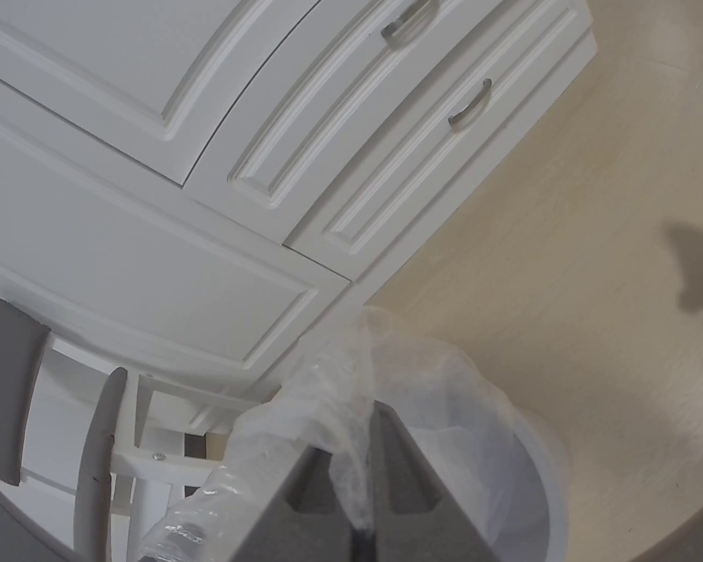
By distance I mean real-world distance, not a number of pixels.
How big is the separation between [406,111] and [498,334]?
0.38 m

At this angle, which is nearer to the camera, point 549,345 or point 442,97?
point 549,345

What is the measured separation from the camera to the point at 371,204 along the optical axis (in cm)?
47.4

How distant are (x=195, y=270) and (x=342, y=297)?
30.4 centimetres

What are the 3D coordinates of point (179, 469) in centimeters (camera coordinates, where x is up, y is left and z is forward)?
(-20.7, 18.7, 24.2)

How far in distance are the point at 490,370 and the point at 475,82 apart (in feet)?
1.53

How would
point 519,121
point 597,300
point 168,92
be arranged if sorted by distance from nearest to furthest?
point 168,92
point 597,300
point 519,121

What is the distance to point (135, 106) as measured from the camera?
0.881 feet

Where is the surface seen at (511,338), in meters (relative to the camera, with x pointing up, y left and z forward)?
(-0.090, -0.240, 0.383)

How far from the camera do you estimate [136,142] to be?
298 mm

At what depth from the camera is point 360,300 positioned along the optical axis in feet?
2.09

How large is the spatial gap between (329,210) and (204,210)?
0.20 m

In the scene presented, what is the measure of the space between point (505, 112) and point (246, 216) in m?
0.50

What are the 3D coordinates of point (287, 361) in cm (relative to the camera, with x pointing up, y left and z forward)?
(-20.8, 16.4, 70.0)

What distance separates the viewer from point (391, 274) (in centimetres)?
61.6

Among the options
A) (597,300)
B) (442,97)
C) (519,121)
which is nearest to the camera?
(597,300)

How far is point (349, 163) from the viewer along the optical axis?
41.4cm

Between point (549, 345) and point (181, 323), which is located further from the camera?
point (181, 323)

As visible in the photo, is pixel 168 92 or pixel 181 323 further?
pixel 181 323

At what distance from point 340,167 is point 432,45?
231 mm

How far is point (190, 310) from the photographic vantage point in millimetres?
505

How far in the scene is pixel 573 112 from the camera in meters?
0.40

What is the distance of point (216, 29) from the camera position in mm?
245
